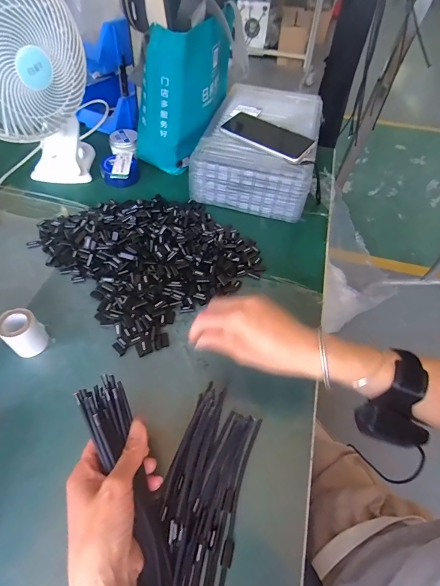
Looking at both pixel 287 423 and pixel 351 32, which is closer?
pixel 287 423

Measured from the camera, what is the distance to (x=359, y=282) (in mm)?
1411

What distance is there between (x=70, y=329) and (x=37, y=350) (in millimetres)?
47

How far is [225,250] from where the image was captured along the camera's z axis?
1.697 ft

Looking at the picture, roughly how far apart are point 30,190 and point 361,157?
235.6 centimetres

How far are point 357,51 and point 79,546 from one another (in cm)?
118.5

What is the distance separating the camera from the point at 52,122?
19.77 inches

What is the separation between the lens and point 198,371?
40.6 cm

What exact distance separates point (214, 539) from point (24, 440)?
0.754ft

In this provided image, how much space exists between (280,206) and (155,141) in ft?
0.896

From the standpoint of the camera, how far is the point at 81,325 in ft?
1.439

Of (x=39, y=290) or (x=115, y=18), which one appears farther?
(x=115, y=18)

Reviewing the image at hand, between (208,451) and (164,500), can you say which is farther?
(208,451)

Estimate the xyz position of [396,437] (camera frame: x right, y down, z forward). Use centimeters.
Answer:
(17.7, 14.4, 31.9)

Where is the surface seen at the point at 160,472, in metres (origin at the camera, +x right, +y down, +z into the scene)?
(-0.060, 0.181, 0.321)

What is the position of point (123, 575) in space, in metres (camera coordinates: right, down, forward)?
(-0.071, 0.209, 0.235)

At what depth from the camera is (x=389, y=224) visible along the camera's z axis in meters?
1.933

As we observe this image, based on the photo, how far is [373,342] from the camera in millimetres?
1635

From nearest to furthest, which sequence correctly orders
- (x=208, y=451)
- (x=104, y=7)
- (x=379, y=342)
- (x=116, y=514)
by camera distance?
(x=116, y=514) → (x=208, y=451) → (x=104, y=7) → (x=379, y=342)

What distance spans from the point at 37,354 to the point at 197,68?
0.512 meters

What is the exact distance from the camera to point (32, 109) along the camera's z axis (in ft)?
1.526

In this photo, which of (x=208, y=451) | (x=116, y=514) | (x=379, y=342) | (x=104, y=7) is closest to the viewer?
(x=116, y=514)

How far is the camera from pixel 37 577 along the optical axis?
290mm
